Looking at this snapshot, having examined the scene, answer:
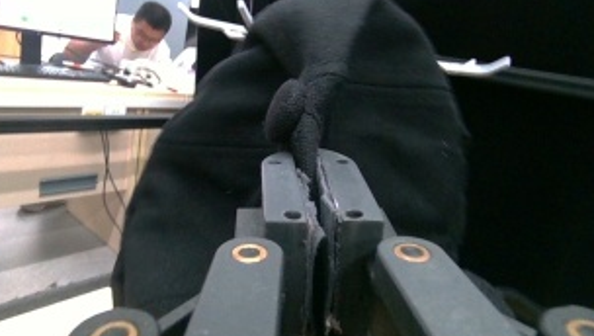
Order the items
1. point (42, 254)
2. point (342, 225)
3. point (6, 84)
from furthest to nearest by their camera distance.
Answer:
point (42, 254), point (6, 84), point (342, 225)

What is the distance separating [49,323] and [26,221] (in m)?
1.685

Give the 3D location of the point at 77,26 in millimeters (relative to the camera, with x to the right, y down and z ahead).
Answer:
(-931, -601, 1707)

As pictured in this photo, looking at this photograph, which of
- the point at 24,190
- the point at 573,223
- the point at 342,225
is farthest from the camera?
the point at 24,190

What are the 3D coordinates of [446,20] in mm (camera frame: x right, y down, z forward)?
(421, -420, 1236)

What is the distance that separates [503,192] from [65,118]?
1.208m

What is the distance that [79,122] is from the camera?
1.168 m

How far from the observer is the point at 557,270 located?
1.114m

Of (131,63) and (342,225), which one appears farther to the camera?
(131,63)

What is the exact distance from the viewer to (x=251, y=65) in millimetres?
170

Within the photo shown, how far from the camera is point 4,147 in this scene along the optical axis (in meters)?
1.316

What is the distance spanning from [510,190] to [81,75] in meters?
1.592

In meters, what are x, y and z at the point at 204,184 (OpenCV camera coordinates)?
(-0.037, 0.006, 0.164)

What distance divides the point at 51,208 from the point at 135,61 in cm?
87.9

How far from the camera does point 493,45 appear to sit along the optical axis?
3.834 feet

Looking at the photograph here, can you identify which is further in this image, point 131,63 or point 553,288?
point 131,63

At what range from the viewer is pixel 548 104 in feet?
3.583

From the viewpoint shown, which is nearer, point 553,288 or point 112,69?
point 553,288

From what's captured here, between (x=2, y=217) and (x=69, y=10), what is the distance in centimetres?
103.4

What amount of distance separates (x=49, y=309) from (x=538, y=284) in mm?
1124

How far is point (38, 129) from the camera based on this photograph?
1.078 m

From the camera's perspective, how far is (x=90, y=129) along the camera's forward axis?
3.946 ft

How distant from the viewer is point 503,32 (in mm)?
1151
